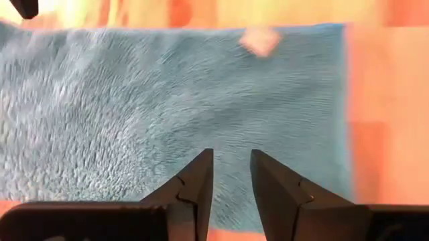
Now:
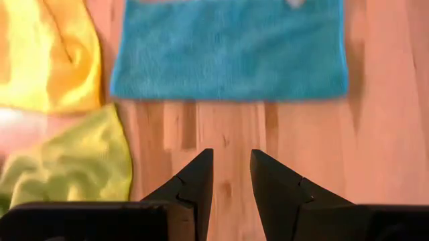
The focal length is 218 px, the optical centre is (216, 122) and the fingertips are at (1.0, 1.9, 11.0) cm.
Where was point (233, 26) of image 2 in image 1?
[154, 79]
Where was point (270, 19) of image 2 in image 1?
[218, 71]
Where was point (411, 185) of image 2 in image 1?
out of view
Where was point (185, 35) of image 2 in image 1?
[73, 88]
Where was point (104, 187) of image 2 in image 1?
out of view
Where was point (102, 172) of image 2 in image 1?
out of view
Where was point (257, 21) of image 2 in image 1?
[196, 74]
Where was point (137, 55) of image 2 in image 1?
out of view
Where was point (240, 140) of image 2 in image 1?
out of view
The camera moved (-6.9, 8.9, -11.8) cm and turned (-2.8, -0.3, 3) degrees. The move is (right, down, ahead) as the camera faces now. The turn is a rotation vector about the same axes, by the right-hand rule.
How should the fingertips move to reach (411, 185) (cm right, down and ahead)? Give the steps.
Same point in image 1: out of view, so can't triangulate
Depth ≈ 24.6 cm
Right of the camera ≈ 22.4 cm
Down from the camera ≈ 7.2 cm
Offset = (right, down, depth) − fingertips = (22.4, 7.2, 24.6) − (1.0, 1.9, 11.0) = (21.4, 5.3, 13.6) cm
Between the fingers? no
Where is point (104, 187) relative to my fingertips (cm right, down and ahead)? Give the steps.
Same point in image 1: out of view, so can't triangulate
Depth ≈ 28.2 cm
Right of the camera ≈ -14.7 cm
Down from the camera ≈ 8.5 cm
Offset = (right, down, depth) − fingertips = (-14.7, 8.5, 28.2) − (1.0, 1.9, 11.0) = (-15.7, 6.6, 17.2) cm
Between the fingers? no
